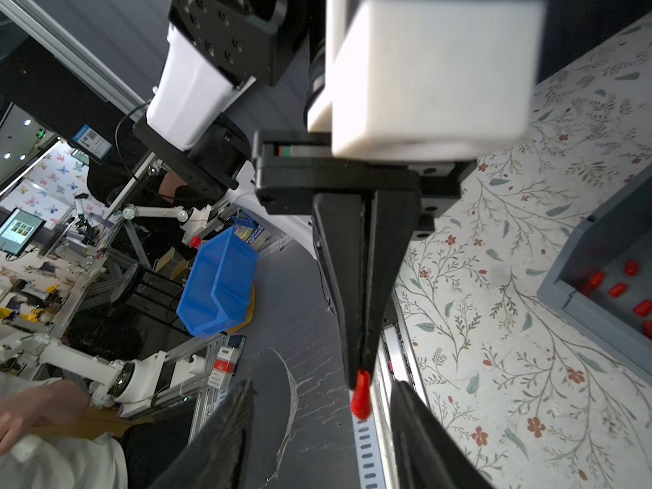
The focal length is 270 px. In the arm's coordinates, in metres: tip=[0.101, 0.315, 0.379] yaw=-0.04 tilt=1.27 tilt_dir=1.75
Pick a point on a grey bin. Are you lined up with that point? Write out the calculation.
Grey bin: at (633, 214)
Spot straight below the gripper: (346, 405)
Error right in the image ≈ 0.228 m
Error up in the image ≈ 0.208 m
Image right, in the arm's axes = (cos(yaw), sin(yaw)) = (cos(-0.04), sin(-0.04)) = (0.999, -0.040)
Image up, in the arm's axes = (-sin(yaw), cos(yaw)) = (0.040, 0.999)
Move = error right · image right + error up · image up = 0.228 · (0.999, -0.040) + 0.208 · (0.040, 0.999) = (0.236, 0.199) m
New position = tip + move = (0.101, 0.315) + (0.236, 0.199) = (0.337, 0.514) m
Length of the move = √(0.236² + 0.199²) = 0.309 m
Lined up (within 0.02 m)? 0.309 ≥ 0.02, so no
